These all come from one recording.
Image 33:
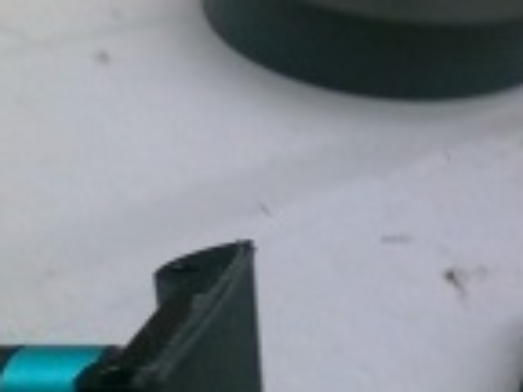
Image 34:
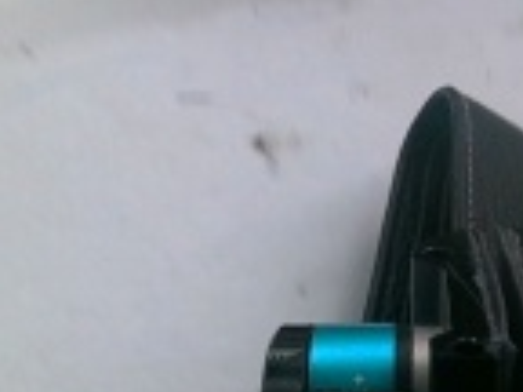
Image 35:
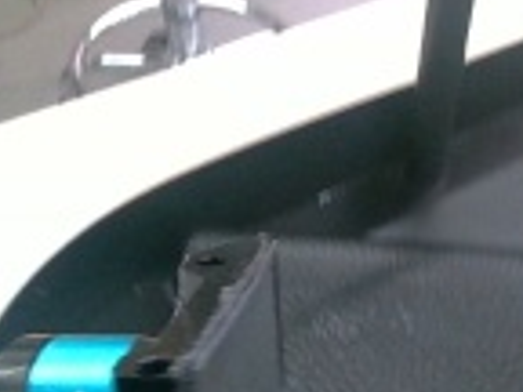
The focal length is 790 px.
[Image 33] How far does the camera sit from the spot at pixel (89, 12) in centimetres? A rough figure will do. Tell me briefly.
Roughly 33 cm from the viewpoint.

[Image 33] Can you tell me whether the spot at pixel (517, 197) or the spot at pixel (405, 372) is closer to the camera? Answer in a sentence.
The nearer one is the spot at pixel (405, 372).

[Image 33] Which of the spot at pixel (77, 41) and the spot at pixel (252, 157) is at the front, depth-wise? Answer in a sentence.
The nearer one is the spot at pixel (252, 157).

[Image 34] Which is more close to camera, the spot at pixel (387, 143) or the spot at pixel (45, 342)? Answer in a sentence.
The closer one is the spot at pixel (45, 342).

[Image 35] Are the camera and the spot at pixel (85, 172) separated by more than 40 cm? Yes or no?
no

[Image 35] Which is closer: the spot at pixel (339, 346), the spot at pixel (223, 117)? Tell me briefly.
Closer: the spot at pixel (339, 346)

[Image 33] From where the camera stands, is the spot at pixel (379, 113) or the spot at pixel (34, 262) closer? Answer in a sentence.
I'd say the spot at pixel (34, 262).

